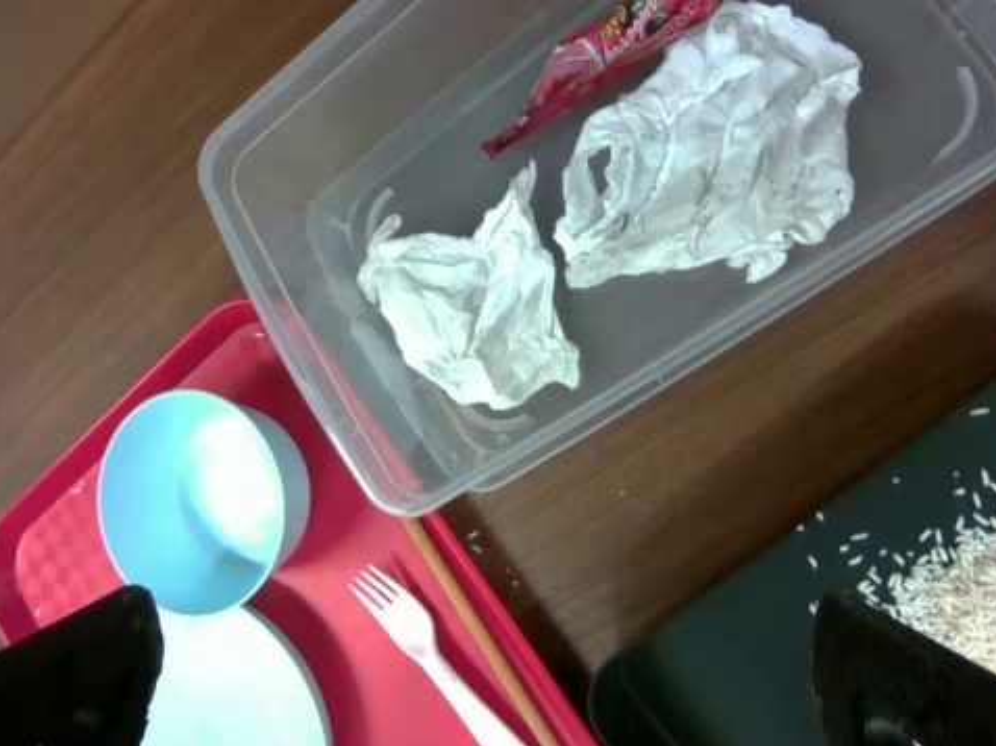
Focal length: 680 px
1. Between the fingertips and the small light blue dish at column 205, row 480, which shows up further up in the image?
the small light blue dish at column 205, row 480
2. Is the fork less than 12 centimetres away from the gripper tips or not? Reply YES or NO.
NO
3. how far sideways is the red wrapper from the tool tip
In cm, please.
right by 5.1
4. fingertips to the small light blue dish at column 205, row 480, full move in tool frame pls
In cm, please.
left by 16.6, down by 15.2 and forward by 26.4
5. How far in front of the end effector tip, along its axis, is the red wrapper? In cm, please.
27.9
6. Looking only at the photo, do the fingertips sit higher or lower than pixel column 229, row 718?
higher
